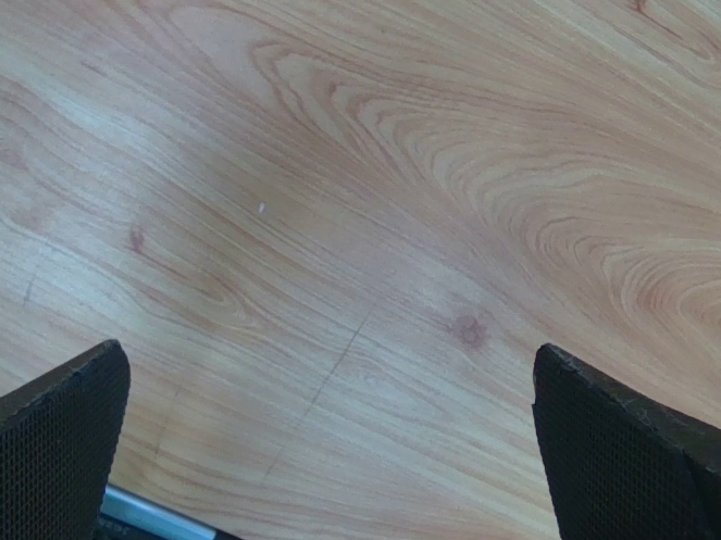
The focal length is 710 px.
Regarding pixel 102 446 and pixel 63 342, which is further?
pixel 63 342

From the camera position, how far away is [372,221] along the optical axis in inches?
10.45

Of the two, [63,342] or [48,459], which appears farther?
[63,342]

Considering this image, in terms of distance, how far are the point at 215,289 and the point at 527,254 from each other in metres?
0.121

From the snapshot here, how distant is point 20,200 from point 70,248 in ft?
0.077

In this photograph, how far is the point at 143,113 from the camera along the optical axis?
24.4 centimetres

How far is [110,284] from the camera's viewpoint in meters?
0.251

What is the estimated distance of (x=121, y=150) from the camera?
0.244 meters

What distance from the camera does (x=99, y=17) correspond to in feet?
0.773

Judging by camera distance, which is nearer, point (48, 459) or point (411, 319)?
point (48, 459)

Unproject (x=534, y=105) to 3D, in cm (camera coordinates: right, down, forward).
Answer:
(6.5, -6.2, 27.0)

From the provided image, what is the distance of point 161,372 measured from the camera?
0.261 meters

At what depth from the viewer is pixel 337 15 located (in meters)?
0.250

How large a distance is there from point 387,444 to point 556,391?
158mm

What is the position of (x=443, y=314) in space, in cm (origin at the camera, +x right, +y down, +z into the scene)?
(3.2, 1.7, 27.7)

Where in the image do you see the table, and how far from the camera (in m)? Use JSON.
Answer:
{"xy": [445, 120], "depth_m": 0.264}

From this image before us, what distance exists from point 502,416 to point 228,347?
115 mm

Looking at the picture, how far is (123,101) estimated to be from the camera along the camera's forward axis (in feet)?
0.792
